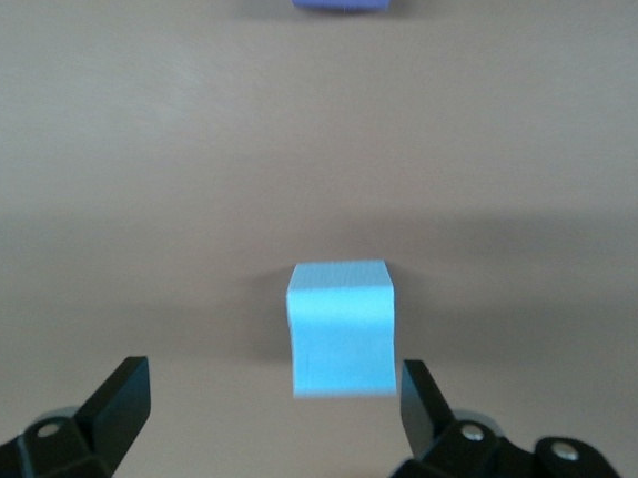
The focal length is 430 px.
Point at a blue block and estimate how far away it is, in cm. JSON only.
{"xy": [341, 301], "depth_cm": 22.1}
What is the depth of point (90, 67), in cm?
28.2
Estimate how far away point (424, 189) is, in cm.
28.0
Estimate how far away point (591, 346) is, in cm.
28.9
